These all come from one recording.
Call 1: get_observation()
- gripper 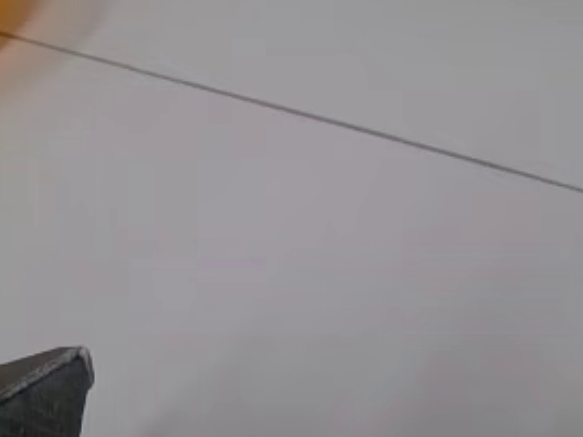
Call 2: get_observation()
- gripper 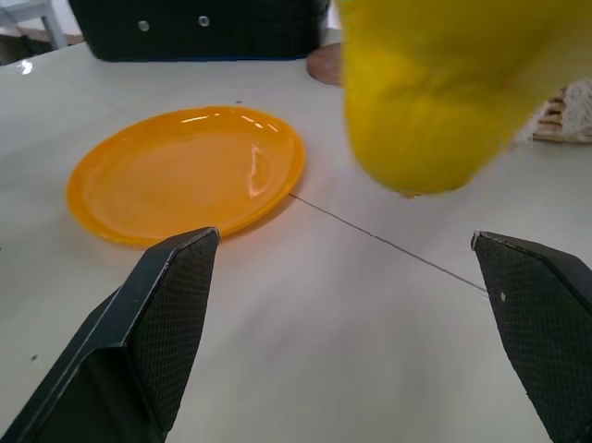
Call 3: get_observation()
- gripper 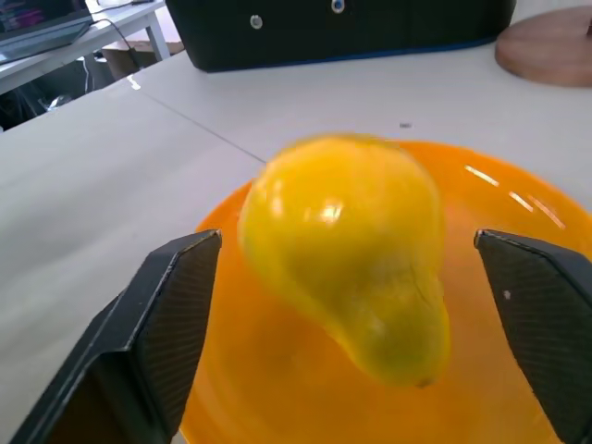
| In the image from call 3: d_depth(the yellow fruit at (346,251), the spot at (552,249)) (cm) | 3 |
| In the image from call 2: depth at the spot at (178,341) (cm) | 7 |
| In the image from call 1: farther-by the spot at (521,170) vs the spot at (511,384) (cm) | 7 |
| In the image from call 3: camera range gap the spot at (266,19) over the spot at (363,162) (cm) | 28 |
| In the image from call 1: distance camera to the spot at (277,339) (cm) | 18 |
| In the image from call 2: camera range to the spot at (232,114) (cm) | 38 |
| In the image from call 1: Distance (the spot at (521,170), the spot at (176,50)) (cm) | 12 |
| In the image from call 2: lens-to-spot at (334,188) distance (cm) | 31 |
